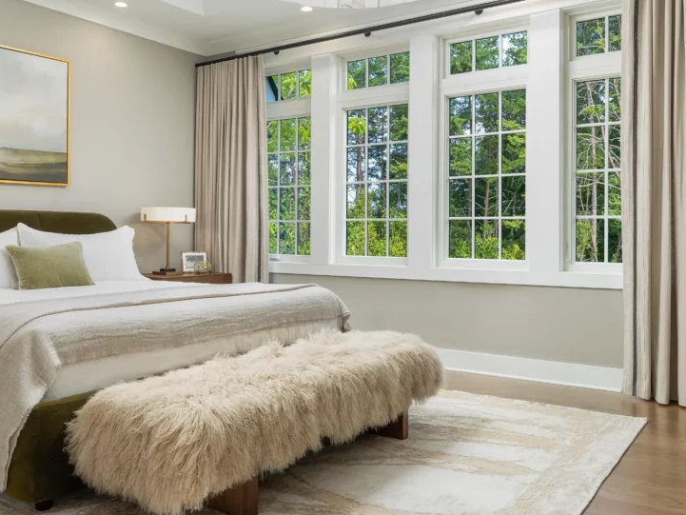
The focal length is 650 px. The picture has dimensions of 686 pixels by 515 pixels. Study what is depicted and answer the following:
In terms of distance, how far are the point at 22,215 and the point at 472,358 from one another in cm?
314

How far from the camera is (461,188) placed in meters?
4.65

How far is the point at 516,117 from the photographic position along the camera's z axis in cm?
441

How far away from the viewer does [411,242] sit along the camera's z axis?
4.72 meters

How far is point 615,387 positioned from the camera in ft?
13.1

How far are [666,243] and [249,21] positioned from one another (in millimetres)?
3371

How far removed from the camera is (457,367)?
4566 mm

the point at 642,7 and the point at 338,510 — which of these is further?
the point at 642,7

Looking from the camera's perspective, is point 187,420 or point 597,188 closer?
point 187,420

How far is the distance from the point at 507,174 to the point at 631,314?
1231mm

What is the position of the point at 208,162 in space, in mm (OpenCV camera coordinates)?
(-1153, -819, 5560)

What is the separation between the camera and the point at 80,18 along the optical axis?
4648mm

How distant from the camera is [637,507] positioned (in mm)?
2296

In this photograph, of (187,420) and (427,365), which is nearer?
(187,420)

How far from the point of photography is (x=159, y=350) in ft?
8.29

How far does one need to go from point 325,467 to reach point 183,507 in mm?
825

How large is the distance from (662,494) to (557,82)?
8.58 feet

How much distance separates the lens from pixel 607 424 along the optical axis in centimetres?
327

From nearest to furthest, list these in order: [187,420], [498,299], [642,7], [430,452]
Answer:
1. [187,420]
2. [430,452]
3. [642,7]
4. [498,299]

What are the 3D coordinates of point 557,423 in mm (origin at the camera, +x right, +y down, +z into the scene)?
(1062, 819, 3295)

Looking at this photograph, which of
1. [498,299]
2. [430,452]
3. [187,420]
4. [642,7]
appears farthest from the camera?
[498,299]

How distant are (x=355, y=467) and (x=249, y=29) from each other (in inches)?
150

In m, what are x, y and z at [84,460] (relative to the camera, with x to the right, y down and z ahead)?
(-0.83, 0.65, 2.10)
